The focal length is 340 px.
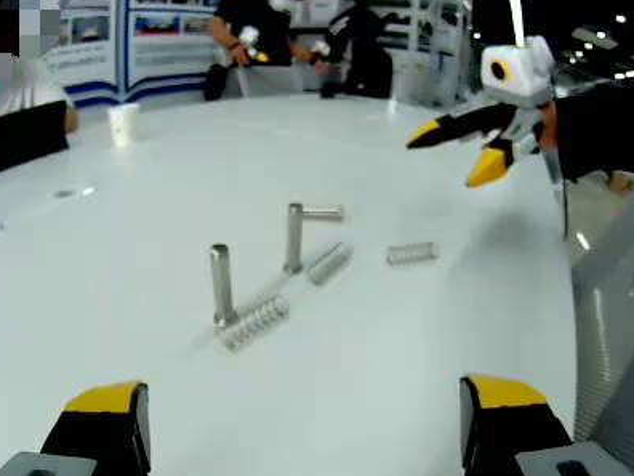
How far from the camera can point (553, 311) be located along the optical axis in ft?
0.826

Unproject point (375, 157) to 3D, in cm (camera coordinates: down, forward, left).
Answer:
(-14.9, 61.8, -11.1)

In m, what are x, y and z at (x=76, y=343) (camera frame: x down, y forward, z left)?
(0.074, 0.181, 0.163)

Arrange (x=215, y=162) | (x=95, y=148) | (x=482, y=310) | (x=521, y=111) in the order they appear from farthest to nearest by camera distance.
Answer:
(x=95, y=148)
(x=215, y=162)
(x=521, y=111)
(x=482, y=310)

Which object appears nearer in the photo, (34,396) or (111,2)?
(34,396)

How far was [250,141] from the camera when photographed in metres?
0.658

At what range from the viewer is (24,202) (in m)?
0.351

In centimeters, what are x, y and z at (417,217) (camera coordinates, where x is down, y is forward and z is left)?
(-2.4, 39.8, -12.1)

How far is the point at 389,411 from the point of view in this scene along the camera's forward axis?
173mm

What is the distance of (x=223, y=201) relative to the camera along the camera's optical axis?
398 millimetres

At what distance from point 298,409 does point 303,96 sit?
1495mm

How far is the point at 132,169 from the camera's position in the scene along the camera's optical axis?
480mm

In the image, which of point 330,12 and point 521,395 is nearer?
point 521,395

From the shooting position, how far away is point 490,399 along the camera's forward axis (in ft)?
0.273

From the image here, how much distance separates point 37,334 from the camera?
177 millimetres

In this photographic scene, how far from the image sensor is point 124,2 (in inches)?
60.81

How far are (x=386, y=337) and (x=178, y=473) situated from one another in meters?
0.158

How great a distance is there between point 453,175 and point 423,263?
32.7 centimetres

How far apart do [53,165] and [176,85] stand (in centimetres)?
205.9

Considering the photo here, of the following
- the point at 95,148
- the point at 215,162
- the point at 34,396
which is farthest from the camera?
the point at 95,148

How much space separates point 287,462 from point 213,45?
9.309ft

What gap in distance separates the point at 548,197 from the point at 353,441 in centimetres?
59.1

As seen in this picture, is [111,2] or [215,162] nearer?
[215,162]
